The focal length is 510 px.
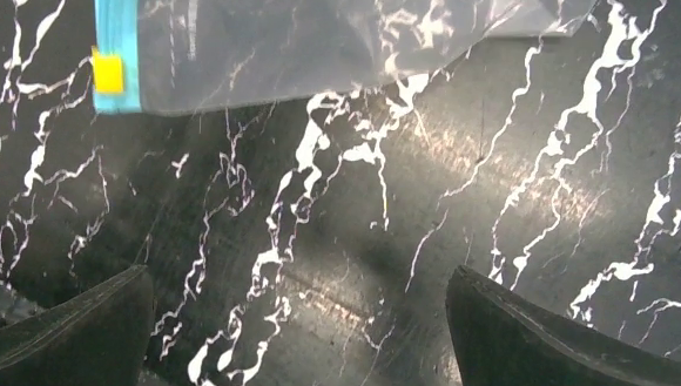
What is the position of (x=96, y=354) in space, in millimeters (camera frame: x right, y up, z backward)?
(-52, -34, -103)

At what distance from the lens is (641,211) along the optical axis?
0.30 meters

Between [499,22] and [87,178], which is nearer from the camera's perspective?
[499,22]

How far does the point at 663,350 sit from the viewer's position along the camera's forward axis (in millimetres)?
296

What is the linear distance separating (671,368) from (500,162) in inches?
8.83

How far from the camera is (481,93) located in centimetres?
30.4

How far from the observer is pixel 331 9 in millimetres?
311

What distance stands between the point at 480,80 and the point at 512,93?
19mm

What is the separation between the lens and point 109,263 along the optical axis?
32.3cm

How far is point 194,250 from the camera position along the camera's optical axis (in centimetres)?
31.8

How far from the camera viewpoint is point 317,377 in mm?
312

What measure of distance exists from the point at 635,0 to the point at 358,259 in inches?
8.40

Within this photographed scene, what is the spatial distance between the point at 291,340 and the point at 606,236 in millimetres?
194

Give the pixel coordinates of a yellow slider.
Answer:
(108, 72)

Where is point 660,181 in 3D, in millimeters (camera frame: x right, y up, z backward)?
(178, 6, -296)

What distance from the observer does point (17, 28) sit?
32.8 cm

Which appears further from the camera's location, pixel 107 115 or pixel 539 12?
pixel 107 115
